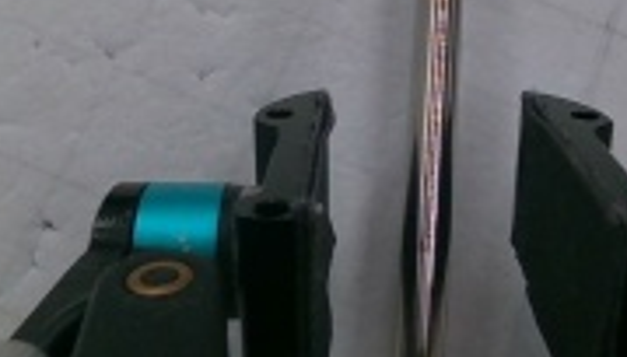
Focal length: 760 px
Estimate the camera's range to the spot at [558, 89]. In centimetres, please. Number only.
12

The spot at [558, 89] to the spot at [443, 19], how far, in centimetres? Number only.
3

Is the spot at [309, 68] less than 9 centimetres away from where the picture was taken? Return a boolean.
false

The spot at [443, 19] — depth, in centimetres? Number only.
11

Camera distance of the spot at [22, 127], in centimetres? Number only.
12

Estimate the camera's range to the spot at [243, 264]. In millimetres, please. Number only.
71

